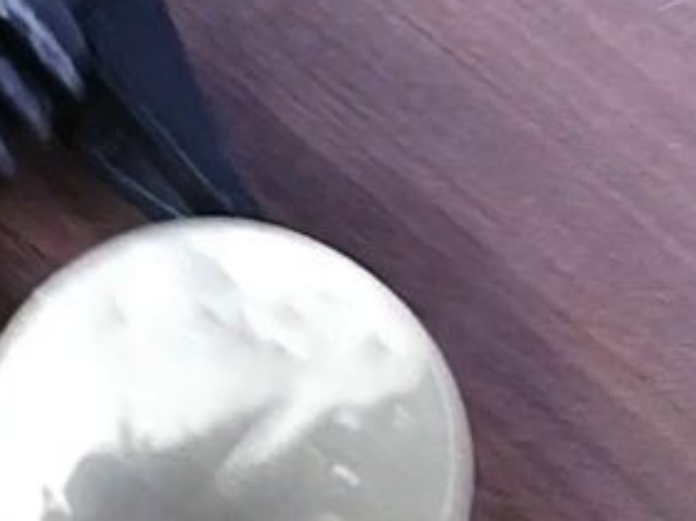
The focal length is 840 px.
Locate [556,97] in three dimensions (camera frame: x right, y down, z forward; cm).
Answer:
(6.0, -4.6, 23.3)

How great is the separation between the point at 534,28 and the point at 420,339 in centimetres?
13.2

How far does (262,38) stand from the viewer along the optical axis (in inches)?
8.80

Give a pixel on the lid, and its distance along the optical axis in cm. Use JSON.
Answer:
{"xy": [218, 448], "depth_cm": 13.4}

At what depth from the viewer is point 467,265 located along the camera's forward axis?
0.710 ft

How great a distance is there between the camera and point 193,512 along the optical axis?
0.429ft

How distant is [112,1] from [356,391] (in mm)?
87

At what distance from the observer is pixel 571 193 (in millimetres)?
226

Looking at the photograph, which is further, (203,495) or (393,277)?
(393,277)

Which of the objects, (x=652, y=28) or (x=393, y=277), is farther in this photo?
(x=652, y=28)

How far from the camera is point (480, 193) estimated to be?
0.222 metres

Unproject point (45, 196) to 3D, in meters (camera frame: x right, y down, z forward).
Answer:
(-0.077, -0.016, 0.204)

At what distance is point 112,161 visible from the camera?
173 mm

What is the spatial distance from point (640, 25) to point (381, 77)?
8.7cm

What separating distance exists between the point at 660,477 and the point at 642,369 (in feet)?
0.098

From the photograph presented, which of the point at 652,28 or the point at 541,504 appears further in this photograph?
the point at 652,28

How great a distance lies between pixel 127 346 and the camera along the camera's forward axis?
0.136 metres

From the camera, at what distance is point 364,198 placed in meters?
0.217
